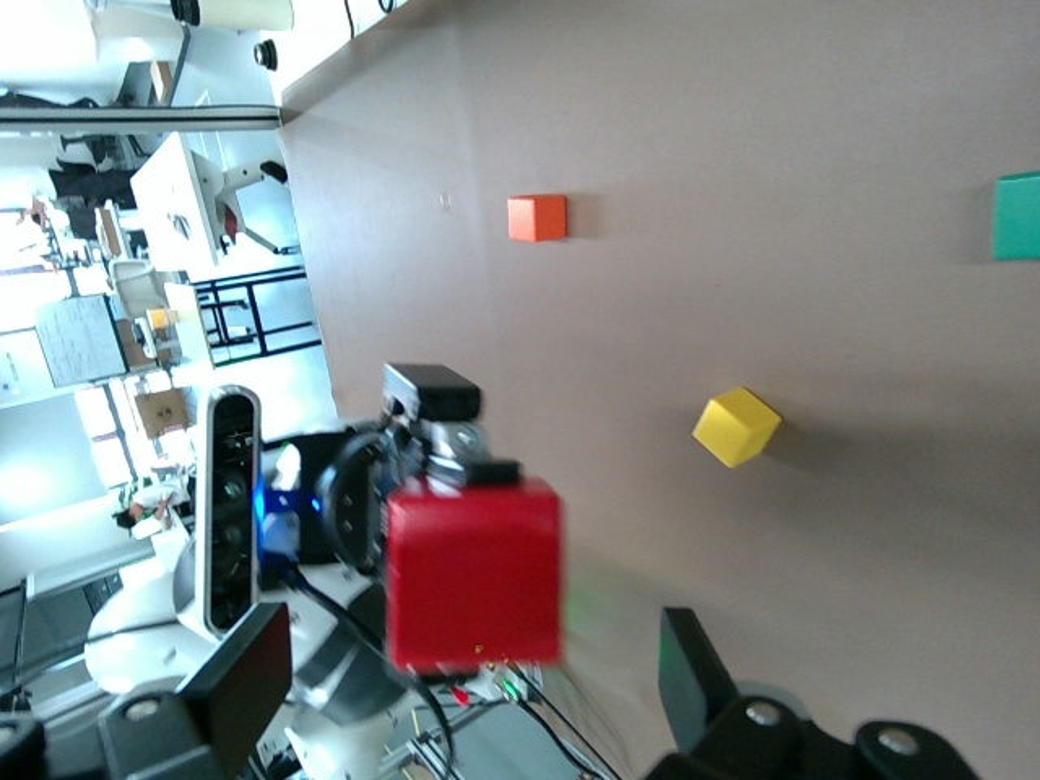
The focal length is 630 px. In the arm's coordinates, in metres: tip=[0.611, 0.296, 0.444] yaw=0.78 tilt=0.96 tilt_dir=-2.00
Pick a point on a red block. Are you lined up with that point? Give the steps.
Red block: pixel (475, 572)
Going straight down, the gripper lands at: (517, 602)
Offset right in the picture ~ -0.010 m
Offset up in the picture ~ 0.007 m
Picture right, in the arm's axes = (cos(yaw), sin(yaw)) = (cos(0.78), sin(0.78)) = (0.711, 0.703)
Picture up, in the arm's axes = (-sin(yaw), cos(yaw)) = (-0.703, 0.711)
Move = offset right * picture right + offset up * picture up = -0.010 * (0.711, 0.703) + 0.007 * (-0.703, 0.711) = (-0.012, -0.002) m
Goal = tip + move = (0.611, 0.296) + (-0.012, -0.002) = (0.599, 0.294) m
Distance to move = sqrt((-0.012)**2 + (-0.002)**2) = 0.012 m
Lined up (within 0.02 m)? 0.012 < 0.02, so yes
